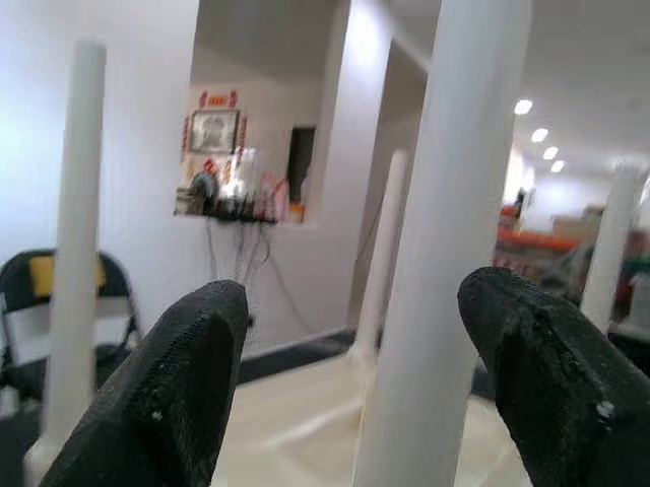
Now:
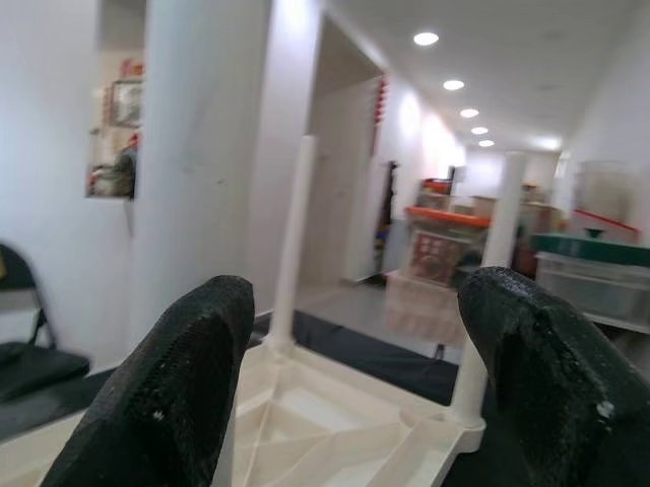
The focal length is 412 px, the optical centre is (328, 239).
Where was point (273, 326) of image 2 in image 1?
[358, 338]
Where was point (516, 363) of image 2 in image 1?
on the gripper
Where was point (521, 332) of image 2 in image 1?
on the gripper
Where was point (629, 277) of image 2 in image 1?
out of view
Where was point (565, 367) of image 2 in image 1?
on the gripper
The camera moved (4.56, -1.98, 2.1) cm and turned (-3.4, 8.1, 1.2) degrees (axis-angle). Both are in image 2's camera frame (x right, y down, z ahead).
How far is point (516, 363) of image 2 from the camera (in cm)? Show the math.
In image 1: it moves with the camera, so can't triangulate
Estimated depth ≈ 7.3 cm
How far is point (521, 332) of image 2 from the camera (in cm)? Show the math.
In image 1: it moves with the camera, so can't triangulate
Estimated depth ≈ 7.2 cm
